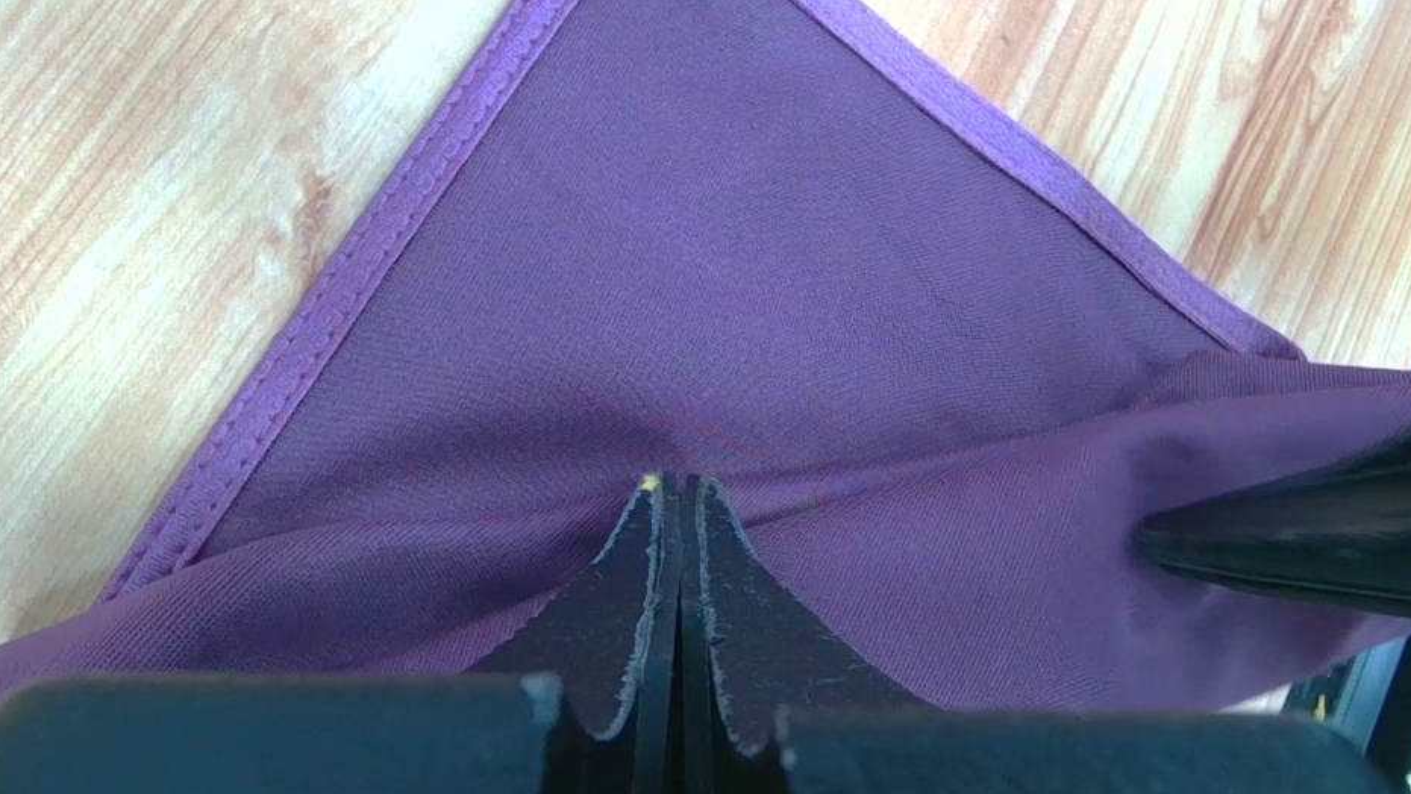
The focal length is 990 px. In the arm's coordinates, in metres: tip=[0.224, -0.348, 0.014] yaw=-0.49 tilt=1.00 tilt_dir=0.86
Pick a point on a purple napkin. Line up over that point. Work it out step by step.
Purple napkin: at (723, 258)
Going straight down, the gripper lands at: (668, 506)
Gap right in the picture ≈ 0.009 m
Gap up in the picture ≈ 0.041 m
Picture right, in the arm's axes = (cos(yaw), sin(yaw)) = (cos(-0.49), sin(-0.49)) = (0.882, -0.471)
Picture up, in the arm's axes = (-sin(yaw), cos(yaw)) = (0.471, 0.882)
Move = gap right × picture right + gap up × picture up = 0.009 × (0.882, -0.471) + 0.041 × (0.471, 0.882) = (0.027, 0.032) m
Target = tip + move = (0.224, -0.348) + (0.027, 0.032) = (0.251, -0.316) m
Length of the move = √(0.027² + 0.032²) = 0.042 m
Lined up before the move (within 0.02 m)? 0.042 ≥ 0.02, so no
